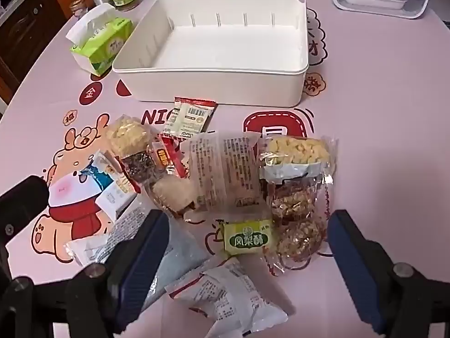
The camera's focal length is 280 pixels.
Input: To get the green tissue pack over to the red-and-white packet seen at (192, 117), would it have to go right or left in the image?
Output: right
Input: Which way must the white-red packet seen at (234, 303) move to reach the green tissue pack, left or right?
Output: left
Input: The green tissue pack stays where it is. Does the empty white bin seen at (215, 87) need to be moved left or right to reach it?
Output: left
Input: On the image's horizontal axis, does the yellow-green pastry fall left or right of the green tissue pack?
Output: right
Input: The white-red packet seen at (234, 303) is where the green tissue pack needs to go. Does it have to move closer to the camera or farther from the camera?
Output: closer
